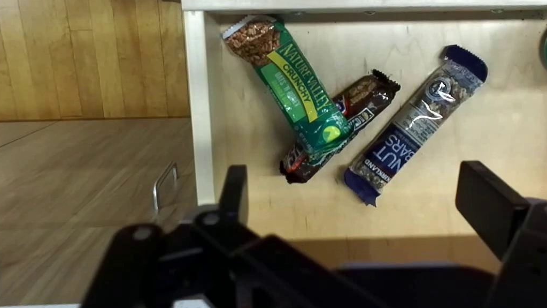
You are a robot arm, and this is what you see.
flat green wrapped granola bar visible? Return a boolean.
true
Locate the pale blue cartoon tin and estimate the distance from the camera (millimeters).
no pale blue cartoon tin visible
